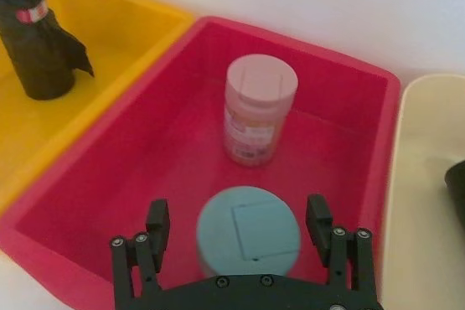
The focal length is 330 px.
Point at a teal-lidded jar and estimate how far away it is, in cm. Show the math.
Location: (249, 233)
Endpoints: (196, 229), (299, 231)
Apparent size = sqrt((299 - 196)**2 + (231 - 229)**2) = 103 px
True size ~ 5.0 cm
Distance = focal length * true size / apparent size = 330 * 5.0 / 103 = 16.0 cm
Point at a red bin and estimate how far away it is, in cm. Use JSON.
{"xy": [164, 143], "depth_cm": 28.9}
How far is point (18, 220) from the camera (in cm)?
16.8
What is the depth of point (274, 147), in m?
0.270
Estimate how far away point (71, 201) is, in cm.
20.3
